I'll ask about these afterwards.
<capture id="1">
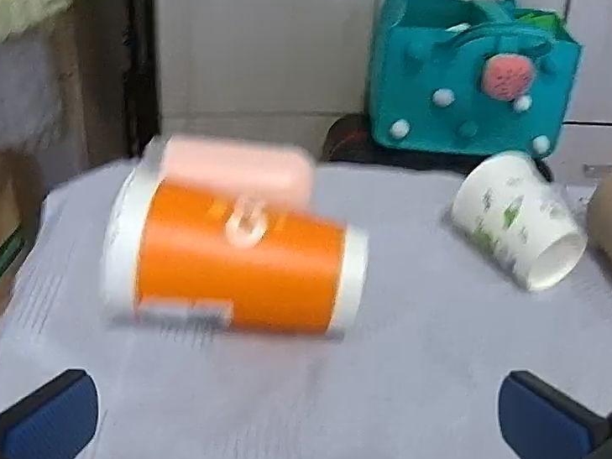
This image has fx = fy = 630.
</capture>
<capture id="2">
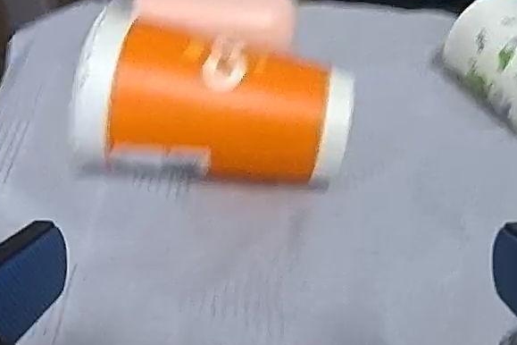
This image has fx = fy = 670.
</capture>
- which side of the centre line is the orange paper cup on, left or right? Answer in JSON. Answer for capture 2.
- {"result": "left"}
